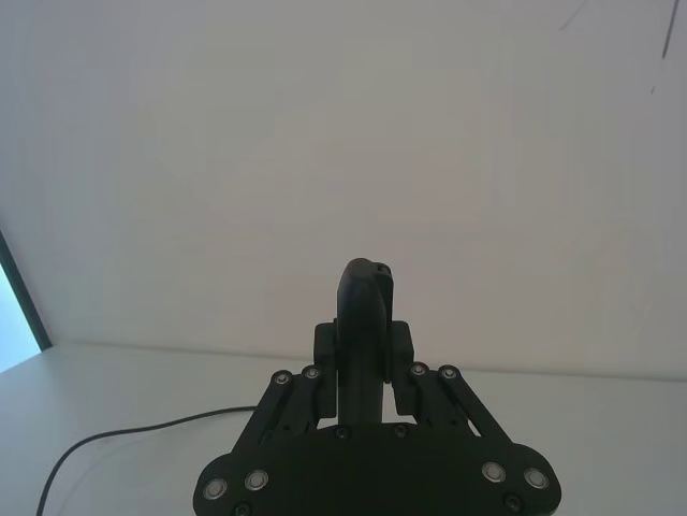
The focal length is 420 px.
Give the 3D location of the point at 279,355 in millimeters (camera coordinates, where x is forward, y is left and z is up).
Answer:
(659, 103, -152)

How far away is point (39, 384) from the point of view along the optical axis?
0.684m

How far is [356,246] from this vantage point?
53.2 cm

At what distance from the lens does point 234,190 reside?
57.2cm

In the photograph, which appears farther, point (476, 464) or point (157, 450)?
point (157, 450)

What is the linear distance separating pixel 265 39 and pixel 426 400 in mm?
468

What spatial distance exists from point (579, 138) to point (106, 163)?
63.6cm

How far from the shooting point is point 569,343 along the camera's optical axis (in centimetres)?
47.8

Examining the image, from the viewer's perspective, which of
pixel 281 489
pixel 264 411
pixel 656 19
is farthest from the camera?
pixel 656 19

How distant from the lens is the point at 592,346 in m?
0.470

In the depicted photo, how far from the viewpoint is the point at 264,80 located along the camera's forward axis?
499 mm

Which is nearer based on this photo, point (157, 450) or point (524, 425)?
point (524, 425)

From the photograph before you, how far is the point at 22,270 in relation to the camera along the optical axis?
0.829m

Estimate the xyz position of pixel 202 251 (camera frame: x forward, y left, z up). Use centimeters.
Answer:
(63.6, 21.6, 1.1)

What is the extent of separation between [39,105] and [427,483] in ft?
2.584

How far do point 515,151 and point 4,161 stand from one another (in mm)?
817

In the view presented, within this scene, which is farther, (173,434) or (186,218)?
(186,218)

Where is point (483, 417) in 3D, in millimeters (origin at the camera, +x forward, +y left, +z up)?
(130, -43, -49)

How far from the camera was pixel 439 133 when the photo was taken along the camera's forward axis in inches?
17.57

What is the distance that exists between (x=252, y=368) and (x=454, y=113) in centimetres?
44.2

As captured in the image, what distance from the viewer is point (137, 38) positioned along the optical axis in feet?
1.769

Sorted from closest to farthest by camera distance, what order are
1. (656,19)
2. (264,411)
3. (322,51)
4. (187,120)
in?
(264,411) < (656,19) < (322,51) < (187,120)

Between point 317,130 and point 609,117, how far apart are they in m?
0.299
